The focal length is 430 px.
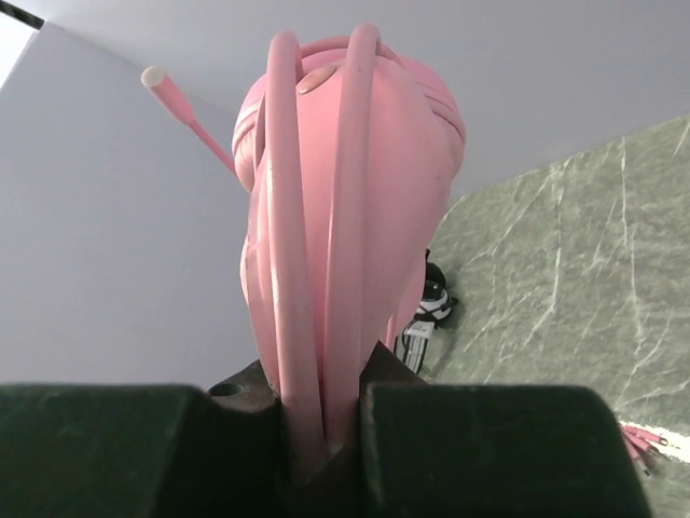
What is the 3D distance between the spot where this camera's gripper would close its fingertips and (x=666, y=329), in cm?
45.9

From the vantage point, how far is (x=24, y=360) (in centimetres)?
72.6

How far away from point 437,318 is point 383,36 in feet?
1.517

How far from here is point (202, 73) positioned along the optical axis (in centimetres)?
82.8

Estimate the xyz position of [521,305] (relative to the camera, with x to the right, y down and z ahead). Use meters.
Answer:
(0.257, 0.075, 0.646)

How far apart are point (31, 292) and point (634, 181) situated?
977mm

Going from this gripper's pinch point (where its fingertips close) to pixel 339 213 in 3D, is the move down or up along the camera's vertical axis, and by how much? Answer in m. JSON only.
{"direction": "up", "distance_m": 0.026}

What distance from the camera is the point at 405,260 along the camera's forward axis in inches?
3.67

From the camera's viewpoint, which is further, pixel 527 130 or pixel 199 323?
pixel 199 323

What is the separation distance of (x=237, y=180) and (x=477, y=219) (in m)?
0.511

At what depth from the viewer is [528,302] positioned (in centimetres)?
63.5

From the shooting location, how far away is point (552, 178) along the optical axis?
0.699 meters

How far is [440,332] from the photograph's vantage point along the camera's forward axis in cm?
79.6

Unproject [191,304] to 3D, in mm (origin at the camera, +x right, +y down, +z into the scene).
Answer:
(-324, 97, 848)

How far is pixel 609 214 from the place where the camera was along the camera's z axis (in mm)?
574

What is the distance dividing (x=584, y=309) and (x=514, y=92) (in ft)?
1.045

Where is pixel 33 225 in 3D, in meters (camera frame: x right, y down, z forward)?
(-0.577, -0.057, 0.758)

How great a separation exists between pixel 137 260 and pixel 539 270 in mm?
724

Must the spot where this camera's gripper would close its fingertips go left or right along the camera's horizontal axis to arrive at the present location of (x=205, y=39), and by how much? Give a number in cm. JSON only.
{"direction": "left", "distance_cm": 25.0}

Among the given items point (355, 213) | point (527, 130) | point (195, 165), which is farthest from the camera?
point (195, 165)

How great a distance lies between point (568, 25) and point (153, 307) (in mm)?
807

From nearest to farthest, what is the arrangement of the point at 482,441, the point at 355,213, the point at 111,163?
the point at 482,441 < the point at 355,213 < the point at 111,163

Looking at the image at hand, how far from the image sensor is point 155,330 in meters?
0.815

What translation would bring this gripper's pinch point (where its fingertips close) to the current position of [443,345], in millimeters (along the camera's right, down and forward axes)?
(170, 143, 621)

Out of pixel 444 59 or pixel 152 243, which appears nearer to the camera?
pixel 444 59

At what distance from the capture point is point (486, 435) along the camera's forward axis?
3.1cm

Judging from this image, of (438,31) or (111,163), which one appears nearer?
(438,31)
